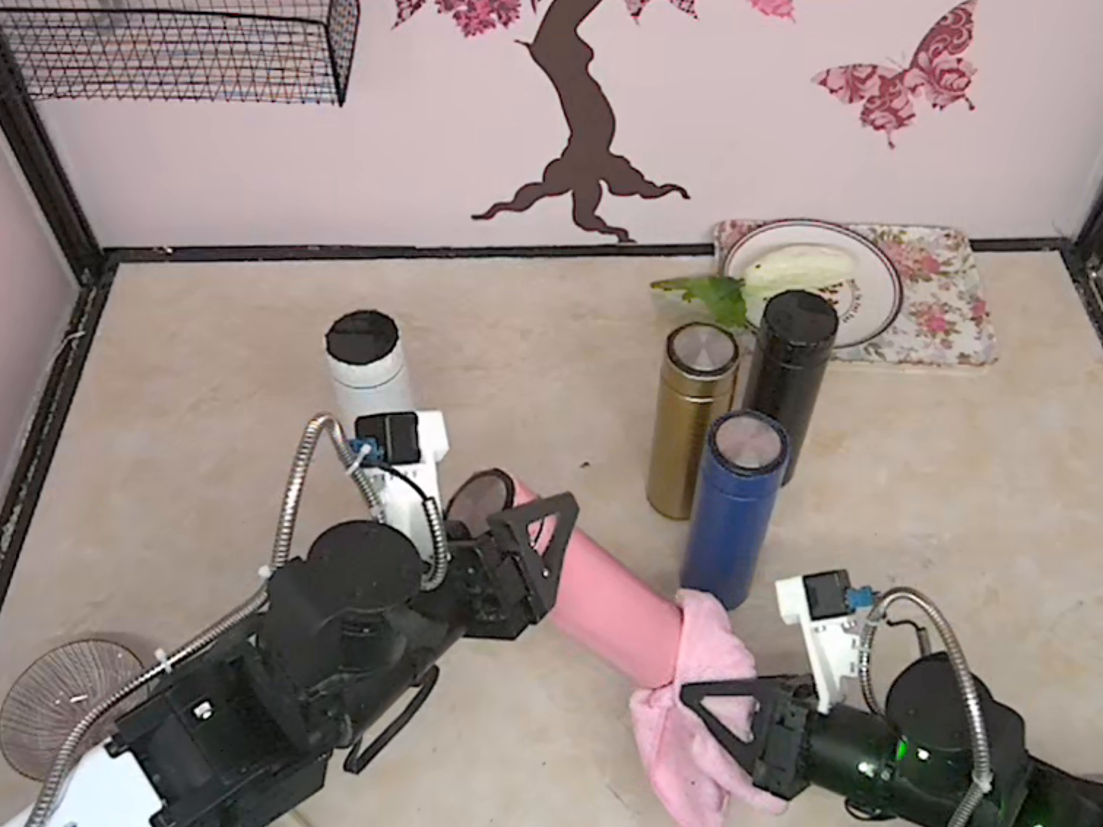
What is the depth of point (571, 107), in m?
1.15
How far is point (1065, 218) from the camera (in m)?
1.26
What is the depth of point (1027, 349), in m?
1.14
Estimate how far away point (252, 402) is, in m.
1.11
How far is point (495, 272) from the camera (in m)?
1.23
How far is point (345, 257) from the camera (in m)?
1.26
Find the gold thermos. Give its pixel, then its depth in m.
(701, 364), 0.859 m
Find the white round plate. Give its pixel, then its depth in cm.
(826, 257), 116.8 cm
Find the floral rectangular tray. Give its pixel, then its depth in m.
(945, 319), 1.175 m
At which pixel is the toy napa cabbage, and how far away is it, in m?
(772, 271), 1.155 m
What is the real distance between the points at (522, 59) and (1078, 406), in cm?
68.1
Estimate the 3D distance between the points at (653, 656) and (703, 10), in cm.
64.5
